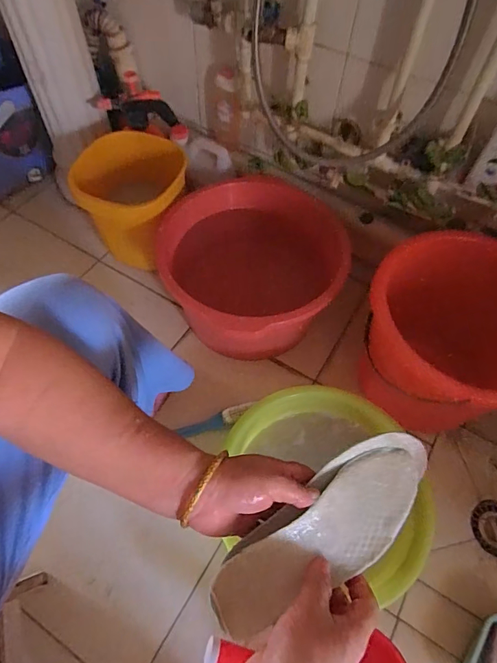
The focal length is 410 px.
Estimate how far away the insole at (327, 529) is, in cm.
35.7
